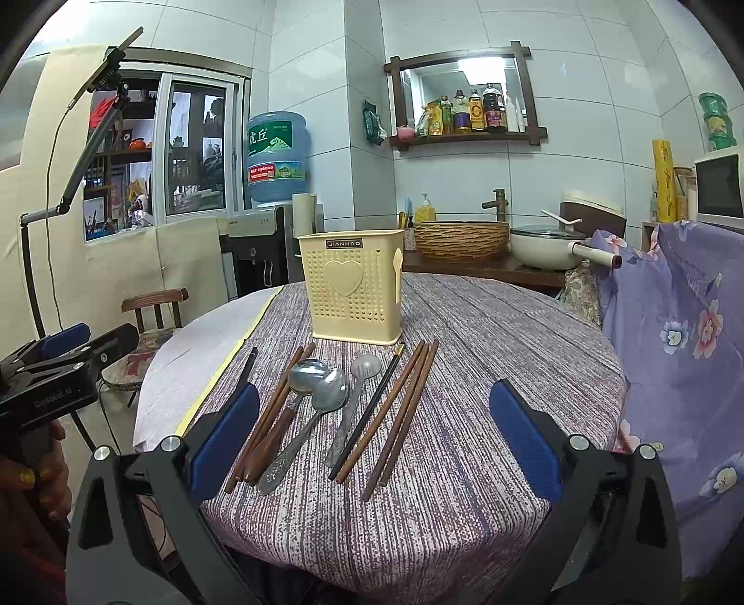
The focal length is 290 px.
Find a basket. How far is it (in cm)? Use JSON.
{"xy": [352, 270], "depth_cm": 37.4}
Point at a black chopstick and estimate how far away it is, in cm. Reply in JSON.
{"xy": [399, 352], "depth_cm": 36.0}
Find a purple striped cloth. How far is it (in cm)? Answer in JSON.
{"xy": [458, 513], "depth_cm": 13.9}
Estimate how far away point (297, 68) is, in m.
1.019
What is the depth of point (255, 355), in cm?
36.9
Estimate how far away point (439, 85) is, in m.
1.115
